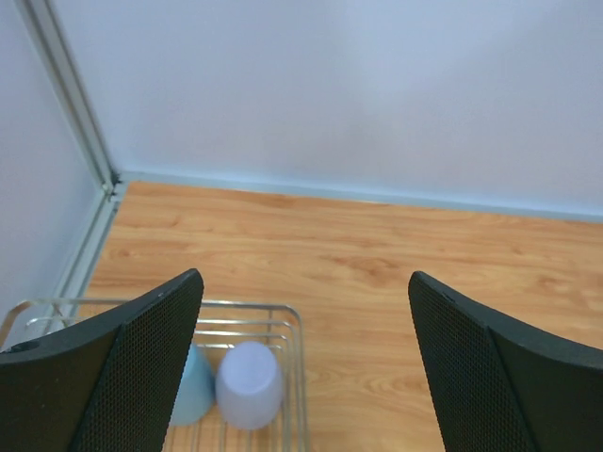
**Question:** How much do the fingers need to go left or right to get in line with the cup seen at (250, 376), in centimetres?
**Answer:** 5.3 cm left, more or less.

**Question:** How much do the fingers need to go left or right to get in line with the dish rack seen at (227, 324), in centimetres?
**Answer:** 11.2 cm left, more or less.

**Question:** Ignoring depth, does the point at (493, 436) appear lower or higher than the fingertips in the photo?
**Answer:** In the photo, the point at (493, 436) appears lower than the fingertips.

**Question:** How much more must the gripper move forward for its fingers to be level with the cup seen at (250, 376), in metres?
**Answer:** Something like 0.037 m.

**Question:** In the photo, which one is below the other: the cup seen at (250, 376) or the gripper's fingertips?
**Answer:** The cup seen at (250, 376) appears below the gripper's fingertips in the photo.

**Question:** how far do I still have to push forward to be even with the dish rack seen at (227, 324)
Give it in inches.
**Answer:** 5.9 in.

